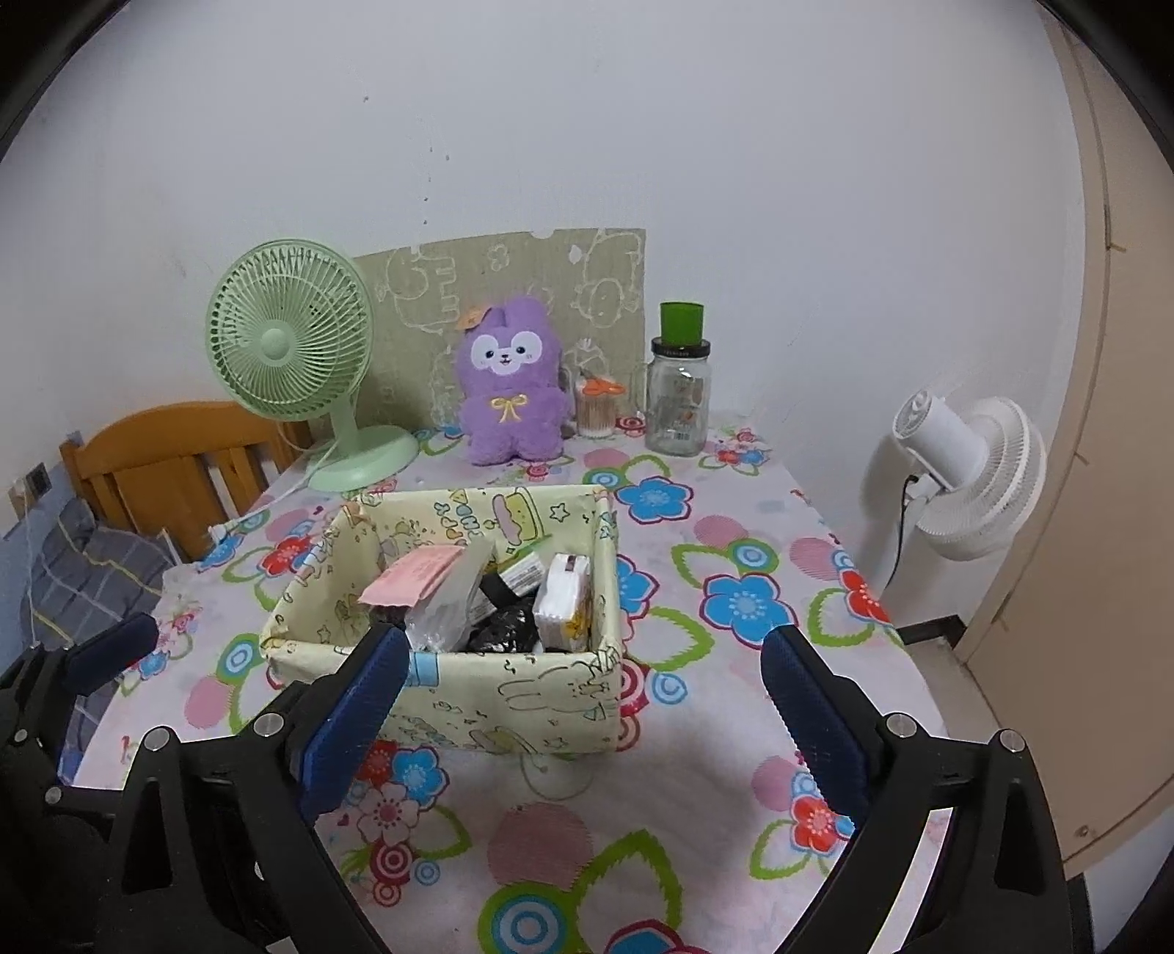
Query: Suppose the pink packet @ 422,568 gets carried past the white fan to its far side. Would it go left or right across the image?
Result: right
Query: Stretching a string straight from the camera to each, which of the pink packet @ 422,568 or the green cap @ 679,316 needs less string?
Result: the pink packet
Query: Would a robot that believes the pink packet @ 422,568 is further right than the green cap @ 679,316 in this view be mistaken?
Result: yes
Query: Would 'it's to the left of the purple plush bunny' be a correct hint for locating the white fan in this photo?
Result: no
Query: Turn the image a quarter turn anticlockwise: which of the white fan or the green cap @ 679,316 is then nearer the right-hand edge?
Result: the white fan
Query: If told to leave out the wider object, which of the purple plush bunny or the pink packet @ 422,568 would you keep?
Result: the pink packet
